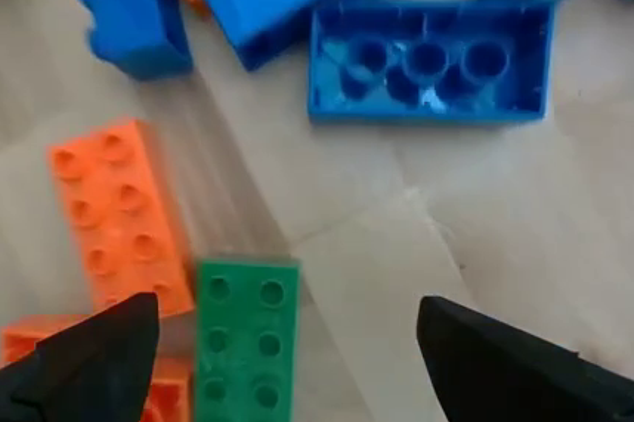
So, the upturned blue block @ x=429, y=56 or the green block @ x=246, y=359, which would you say is farther from the gripper's fingertips?
The upturned blue block.
With the upturned blue block @ x=429, y=56 as reference, answer right or left: where is the orange block @ x=121, y=219 in the image?
Left.
From what you can see on screen, is the orange block @ x=121, y=219 up or down from the green block @ x=246, y=359?
Up.
